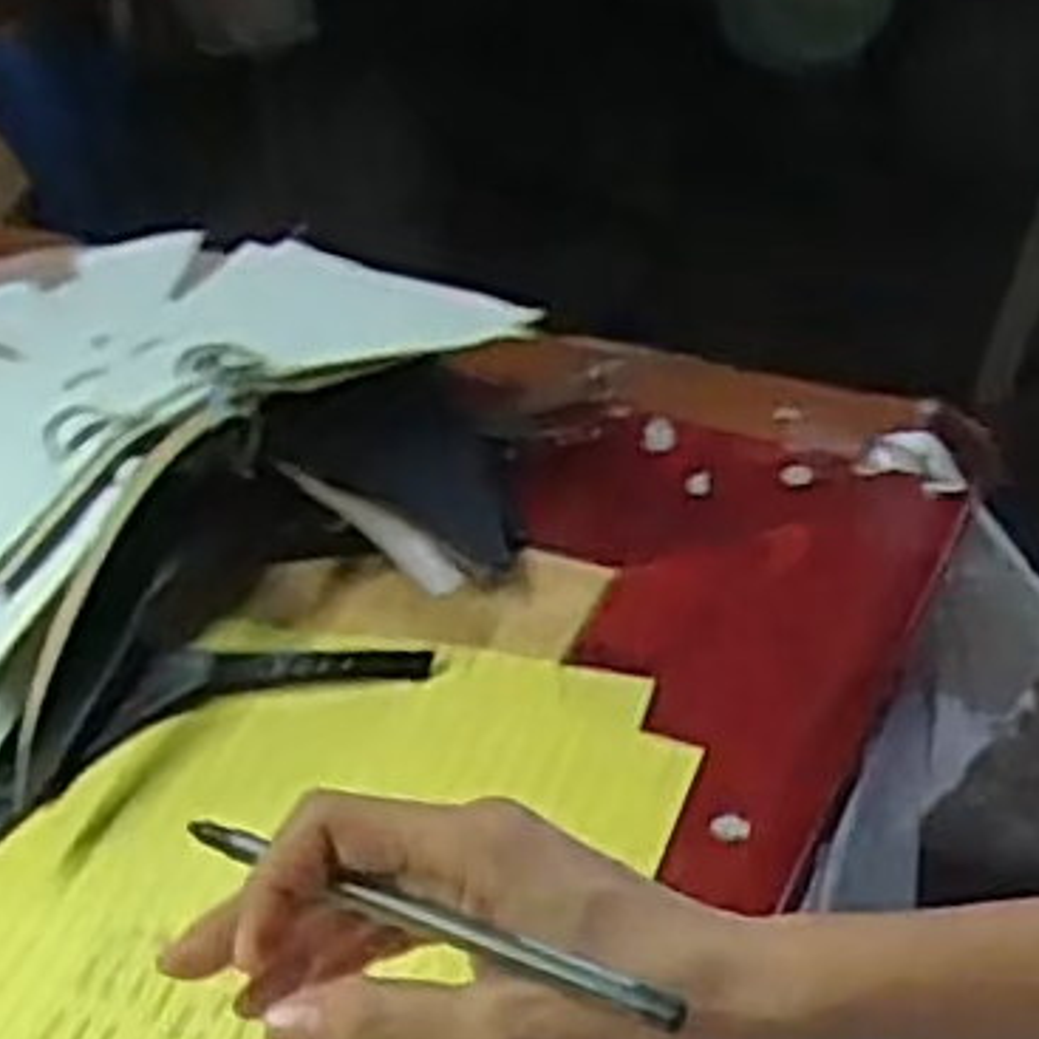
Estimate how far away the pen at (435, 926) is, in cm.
39.7
